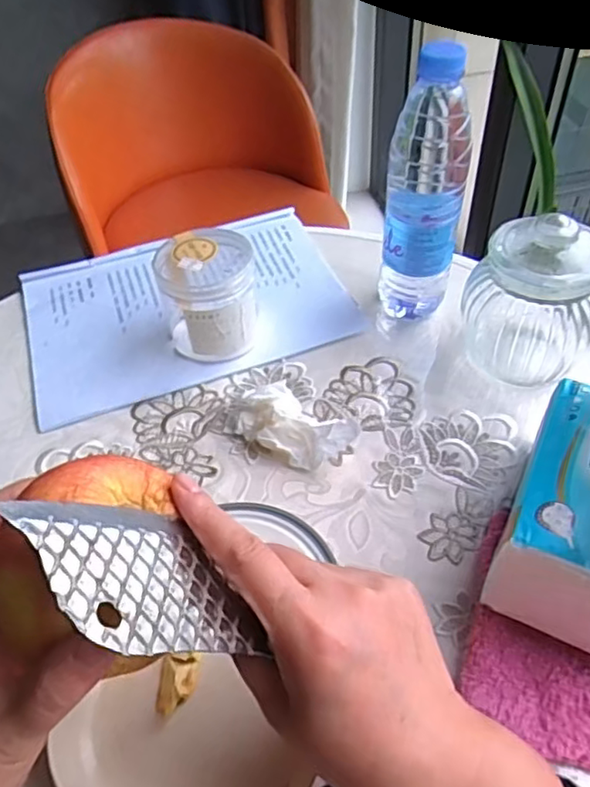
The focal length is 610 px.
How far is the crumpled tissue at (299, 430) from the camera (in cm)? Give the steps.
Edge pixels: (236, 397), (342, 454)
Physical size ≈ 9.1 cm
Size in the image = √((342 - 236)² + (454 - 397)²) = 120 px
Depth = focal length × physical size / size in the image = 610 × 9.1 / 120 = 46.3 cm
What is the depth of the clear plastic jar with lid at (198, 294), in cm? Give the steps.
Edge pixels: (204, 228), (204, 362)
Physical size ≈ 11.3 cm
Size in the image = 362 - 228 = 134 px
Depth = focal length × physical size / size in the image = 610 × 11.3 / 134 = 51.4 cm
